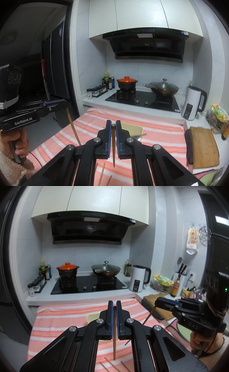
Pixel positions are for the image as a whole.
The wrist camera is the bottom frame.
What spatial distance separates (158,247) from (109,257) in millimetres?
674

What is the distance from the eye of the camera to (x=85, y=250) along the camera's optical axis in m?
1.061

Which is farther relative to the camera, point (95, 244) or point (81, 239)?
point (95, 244)

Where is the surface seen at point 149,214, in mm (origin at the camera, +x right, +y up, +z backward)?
(420, 797, -772)

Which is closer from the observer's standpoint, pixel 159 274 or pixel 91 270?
pixel 159 274

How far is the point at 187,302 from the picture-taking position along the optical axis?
0.469ft

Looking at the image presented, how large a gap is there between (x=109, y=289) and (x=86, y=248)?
63.3cm

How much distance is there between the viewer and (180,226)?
2.119 feet

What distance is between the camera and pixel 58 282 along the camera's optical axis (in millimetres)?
843

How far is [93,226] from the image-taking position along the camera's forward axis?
0.818 metres

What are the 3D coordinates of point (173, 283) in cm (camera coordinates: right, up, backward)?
(62.9, -2.6, -78.1)

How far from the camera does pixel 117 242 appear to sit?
3.621 feet

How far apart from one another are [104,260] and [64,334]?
119.6 centimetres

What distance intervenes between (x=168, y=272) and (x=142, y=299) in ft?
1.644

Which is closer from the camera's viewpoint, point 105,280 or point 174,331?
point 174,331

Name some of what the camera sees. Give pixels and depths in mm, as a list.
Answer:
- darker chopstick (146, 320): 239 mm
- lidded wok (105, 270): 852 mm
- striped cloth (59, 321): 453 mm
- white kettle (138, 279): 789 mm
- black hob (88, 285): 886 mm
- orange-lidded pot (67, 271): 756 mm

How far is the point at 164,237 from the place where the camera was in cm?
82.5

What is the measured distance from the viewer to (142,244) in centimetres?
99.4
